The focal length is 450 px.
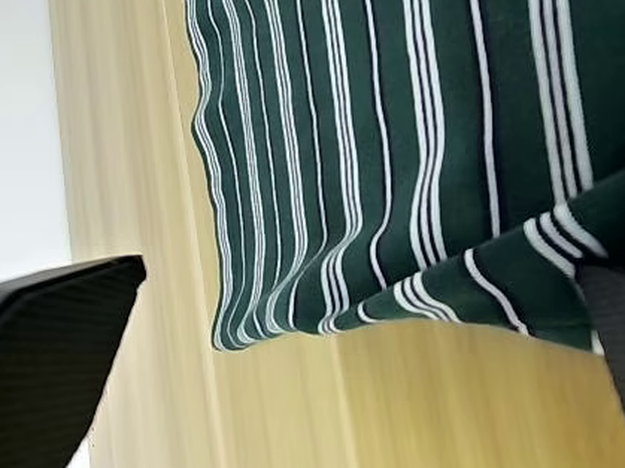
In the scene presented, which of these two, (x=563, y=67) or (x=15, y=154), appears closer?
(x=563, y=67)

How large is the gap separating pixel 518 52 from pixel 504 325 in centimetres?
5.9

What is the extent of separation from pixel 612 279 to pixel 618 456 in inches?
1.73

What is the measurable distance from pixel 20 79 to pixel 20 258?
22.3 centimetres

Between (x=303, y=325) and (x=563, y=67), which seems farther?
(x=303, y=325)

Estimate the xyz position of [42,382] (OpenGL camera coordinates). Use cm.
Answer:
(-3.8, -2.1, -6.9)

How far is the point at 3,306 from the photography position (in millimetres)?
65

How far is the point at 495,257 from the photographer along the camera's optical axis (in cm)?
8.8

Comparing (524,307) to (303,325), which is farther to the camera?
(303,325)

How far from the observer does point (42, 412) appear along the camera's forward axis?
0.069 m

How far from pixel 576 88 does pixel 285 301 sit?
0.426 feet

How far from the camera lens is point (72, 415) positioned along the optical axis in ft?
0.250

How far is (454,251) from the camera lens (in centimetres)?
10.7

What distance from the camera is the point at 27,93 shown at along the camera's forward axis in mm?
594

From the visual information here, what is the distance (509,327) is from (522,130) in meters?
0.043

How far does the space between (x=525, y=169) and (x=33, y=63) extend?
67.9cm

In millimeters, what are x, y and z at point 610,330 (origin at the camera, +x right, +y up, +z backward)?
(46, -15, -67)

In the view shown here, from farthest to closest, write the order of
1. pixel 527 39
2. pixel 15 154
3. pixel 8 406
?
pixel 15 154, pixel 527 39, pixel 8 406

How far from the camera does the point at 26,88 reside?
0.594 meters

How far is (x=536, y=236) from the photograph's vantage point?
74 millimetres

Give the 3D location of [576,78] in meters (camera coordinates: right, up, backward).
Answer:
(0.050, 0.029, -0.080)

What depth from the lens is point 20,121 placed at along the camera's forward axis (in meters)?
0.587

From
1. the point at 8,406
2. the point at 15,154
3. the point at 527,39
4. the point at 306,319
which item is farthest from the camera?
the point at 15,154
